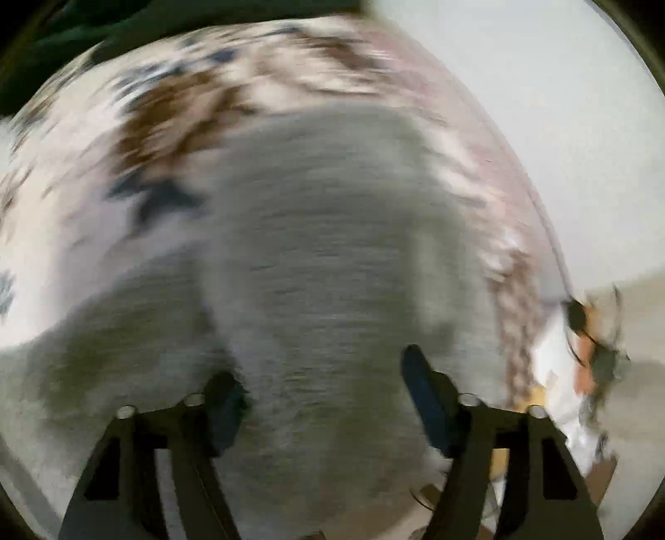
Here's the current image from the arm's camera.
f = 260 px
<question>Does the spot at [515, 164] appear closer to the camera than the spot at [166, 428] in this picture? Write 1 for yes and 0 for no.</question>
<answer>0</answer>
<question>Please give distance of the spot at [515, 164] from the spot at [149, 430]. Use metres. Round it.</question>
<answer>0.51 m</answer>
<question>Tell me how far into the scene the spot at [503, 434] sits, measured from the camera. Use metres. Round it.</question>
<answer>0.06 m</answer>
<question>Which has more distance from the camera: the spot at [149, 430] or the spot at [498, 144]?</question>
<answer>the spot at [498, 144]</answer>
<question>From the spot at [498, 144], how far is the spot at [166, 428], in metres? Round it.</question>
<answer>0.50 m</answer>
